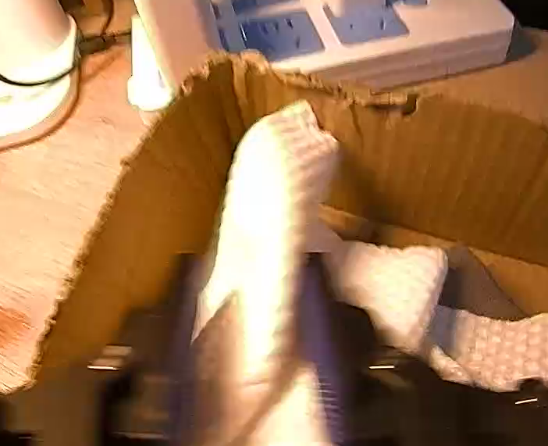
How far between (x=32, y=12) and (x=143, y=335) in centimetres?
20.5

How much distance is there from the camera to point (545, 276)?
163mm

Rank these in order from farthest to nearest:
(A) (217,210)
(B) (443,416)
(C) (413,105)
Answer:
(A) (217,210) > (C) (413,105) > (B) (443,416)

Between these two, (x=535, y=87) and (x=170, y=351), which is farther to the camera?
(x=535, y=87)

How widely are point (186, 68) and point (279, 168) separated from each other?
0.285 feet

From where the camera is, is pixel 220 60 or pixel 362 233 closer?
pixel 220 60

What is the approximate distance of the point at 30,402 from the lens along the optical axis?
7.7 centimetres

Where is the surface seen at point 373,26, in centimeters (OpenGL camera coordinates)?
(4.7, 9.0, -20.7)

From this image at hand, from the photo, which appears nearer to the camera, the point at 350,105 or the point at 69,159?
the point at 350,105

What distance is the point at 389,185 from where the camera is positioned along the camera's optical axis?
0.161 metres

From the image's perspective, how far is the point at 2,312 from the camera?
18.2 centimetres

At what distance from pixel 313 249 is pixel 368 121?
4.5 cm

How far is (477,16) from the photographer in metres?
0.207

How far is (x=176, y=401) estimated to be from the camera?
7.9 centimetres

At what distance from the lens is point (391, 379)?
0.267 feet

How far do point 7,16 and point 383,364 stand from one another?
0.235 meters

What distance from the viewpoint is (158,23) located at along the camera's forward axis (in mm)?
162

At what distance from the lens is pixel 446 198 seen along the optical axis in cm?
15.5

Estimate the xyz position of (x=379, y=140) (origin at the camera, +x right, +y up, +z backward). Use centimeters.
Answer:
(3.3, 2.5, -14.5)

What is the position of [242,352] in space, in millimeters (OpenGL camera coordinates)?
(-7, -28, -102)

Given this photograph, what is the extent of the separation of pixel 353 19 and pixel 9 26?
177 millimetres

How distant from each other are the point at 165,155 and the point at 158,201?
14 millimetres

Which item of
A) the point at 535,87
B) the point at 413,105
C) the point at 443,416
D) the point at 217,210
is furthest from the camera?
the point at 535,87
